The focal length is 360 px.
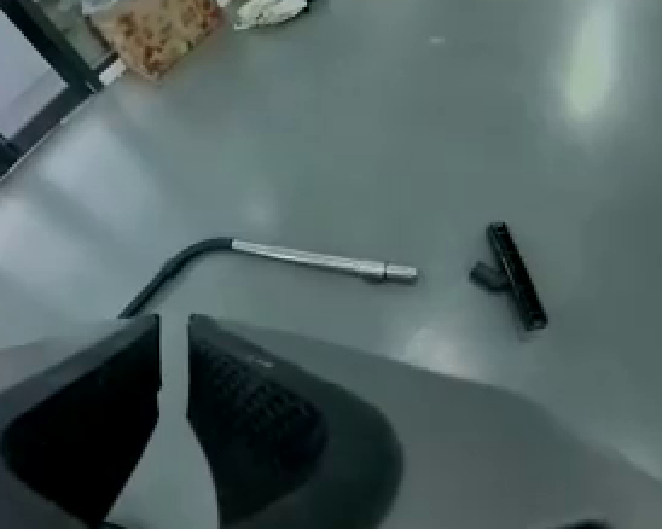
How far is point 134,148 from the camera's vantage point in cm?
139.5

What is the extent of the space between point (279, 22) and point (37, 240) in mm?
1592

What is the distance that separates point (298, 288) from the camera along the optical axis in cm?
96.7

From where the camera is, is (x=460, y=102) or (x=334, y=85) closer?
(x=460, y=102)

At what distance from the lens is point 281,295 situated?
0.966 meters

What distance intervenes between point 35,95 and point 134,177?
111.1 centimetres

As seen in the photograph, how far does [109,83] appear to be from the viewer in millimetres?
1768

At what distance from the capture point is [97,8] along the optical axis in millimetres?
1229

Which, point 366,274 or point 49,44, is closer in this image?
point 366,274

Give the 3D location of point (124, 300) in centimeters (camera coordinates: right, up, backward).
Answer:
(-62.0, -14.5, -104.5)

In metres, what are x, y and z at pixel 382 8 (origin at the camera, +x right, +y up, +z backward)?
(0.308, 1.064, -1.406)

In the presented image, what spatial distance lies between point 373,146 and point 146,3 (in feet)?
4.511

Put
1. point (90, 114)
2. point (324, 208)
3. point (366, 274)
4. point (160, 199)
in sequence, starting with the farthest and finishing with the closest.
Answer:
point (90, 114) → point (160, 199) → point (324, 208) → point (366, 274)

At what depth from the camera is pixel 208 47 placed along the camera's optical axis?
163.7cm

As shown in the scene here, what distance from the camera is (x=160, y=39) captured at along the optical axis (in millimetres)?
1507

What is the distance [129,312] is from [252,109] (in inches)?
34.47

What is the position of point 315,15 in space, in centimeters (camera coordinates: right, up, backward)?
(0.5, 114.9, -151.0)

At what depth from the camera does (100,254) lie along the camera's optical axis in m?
1.158

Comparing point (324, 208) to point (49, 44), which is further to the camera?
point (49, 44)

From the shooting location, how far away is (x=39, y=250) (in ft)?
4.049

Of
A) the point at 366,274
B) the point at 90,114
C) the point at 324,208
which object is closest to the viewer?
the point at 366,274

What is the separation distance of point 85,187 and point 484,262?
151.6cm

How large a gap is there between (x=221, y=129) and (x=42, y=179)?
109.1 centimetres
